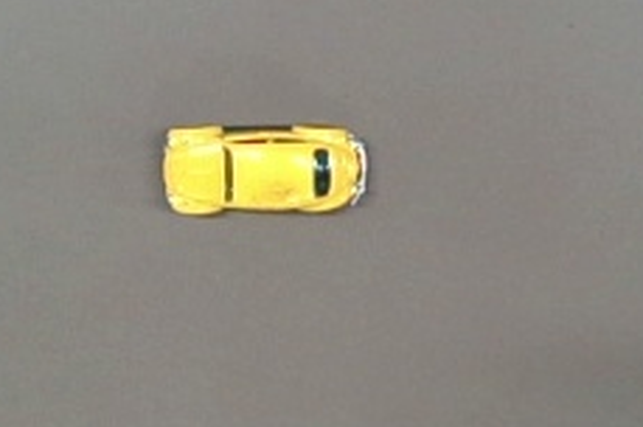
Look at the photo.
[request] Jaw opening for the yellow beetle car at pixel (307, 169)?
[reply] 4.3 centimetres
